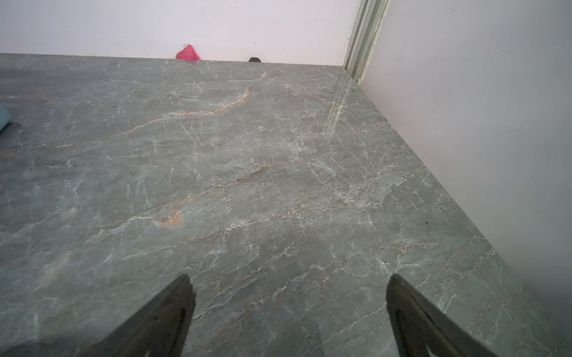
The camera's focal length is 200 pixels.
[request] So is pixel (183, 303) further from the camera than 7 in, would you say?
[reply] No.
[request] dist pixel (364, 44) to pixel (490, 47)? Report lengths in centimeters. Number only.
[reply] 21.0
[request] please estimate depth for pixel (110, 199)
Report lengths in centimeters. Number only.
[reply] 18.1
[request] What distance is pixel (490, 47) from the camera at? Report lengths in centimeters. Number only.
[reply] 22.4
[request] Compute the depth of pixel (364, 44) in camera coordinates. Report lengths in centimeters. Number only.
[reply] 39.1
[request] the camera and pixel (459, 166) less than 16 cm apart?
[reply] No.
